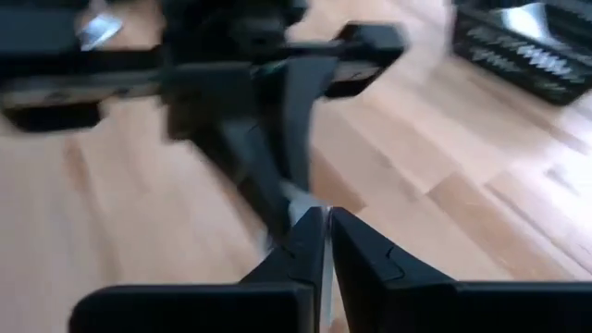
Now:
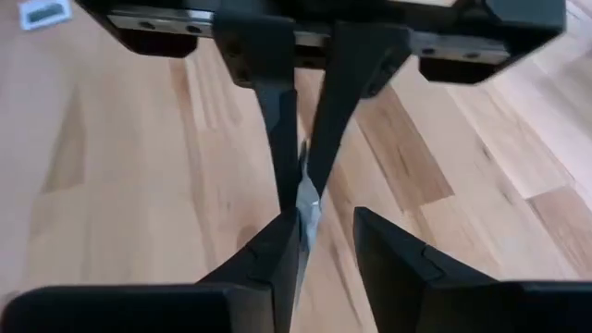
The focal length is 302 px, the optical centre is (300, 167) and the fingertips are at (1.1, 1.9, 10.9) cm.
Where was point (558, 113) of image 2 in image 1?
[435, 111]
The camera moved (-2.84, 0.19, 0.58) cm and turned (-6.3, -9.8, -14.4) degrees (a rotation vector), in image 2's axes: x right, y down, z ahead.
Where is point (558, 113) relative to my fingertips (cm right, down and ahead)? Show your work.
In image 1: (435, 111)
Lens distortion: small, but the parallax is too slight for a reliable depth
Estimated depth ≈ 24.4 cm
Right of the camera ≈ 21.1 cm
Down from the camera ≈ -4.4 cm
Offset = (right, down, depth) - fingertips = (21.1, -4.4, 24.4) - (1.1, 1.9, 10.9) = (20.0, -6.3, 13.5) cm
Between the fingers? no
